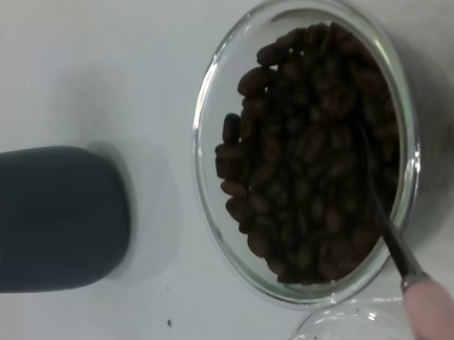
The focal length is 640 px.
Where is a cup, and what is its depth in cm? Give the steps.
Position in the image: (41, 213)
Opposite edges: (33, 149), (47, 290)
Size in pixels = √((47 − 33)² + (290 − 149)²) = 142 px
Physical size ≈ 9.0 cm
Distance = focal length × physical size ÷ size in pixels = 640 × 9.0 ÷ 142 = 40.6 cm
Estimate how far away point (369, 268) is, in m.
0.18
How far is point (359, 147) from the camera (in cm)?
19.1
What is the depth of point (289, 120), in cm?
20.8
